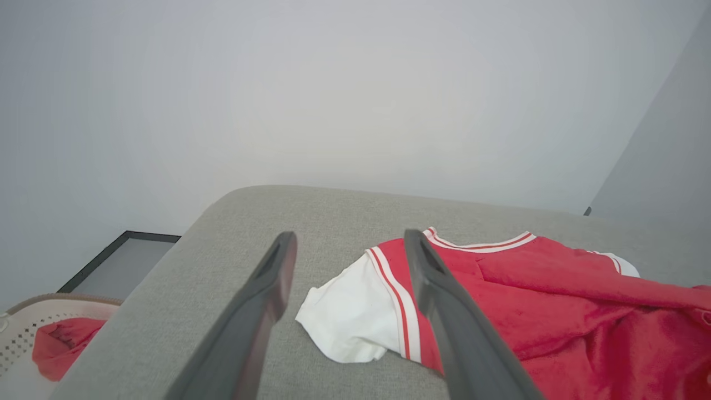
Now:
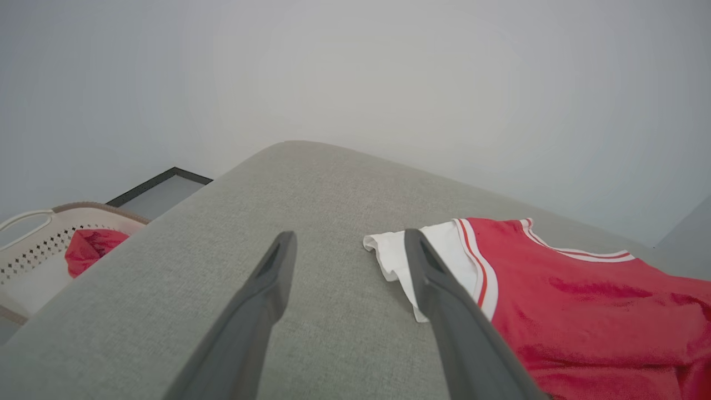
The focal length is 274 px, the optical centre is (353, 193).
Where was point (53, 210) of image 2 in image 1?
[8, 312]
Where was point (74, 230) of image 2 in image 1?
[36, 326]
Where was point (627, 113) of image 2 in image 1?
[537, 98]
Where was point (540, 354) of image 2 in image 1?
hidden
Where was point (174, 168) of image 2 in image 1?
[127, 231]
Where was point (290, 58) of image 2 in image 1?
[222, 105]
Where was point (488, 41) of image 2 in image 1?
[403, 60]
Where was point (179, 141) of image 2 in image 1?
[127, 204]
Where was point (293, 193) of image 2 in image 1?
[246, 251]
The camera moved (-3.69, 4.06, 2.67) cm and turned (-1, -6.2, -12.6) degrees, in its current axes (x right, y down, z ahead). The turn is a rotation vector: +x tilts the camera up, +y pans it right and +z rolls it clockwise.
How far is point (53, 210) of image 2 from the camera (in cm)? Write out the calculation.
Match in image 1: (8, 312)
Lens distortion: too large to triangulate
Depth ≈ 51.5 cm
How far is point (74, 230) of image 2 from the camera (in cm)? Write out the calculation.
Match in image 1: (36, 326)
Lens distortion: too large to triangulate
Depth ≈ 51.9 cm
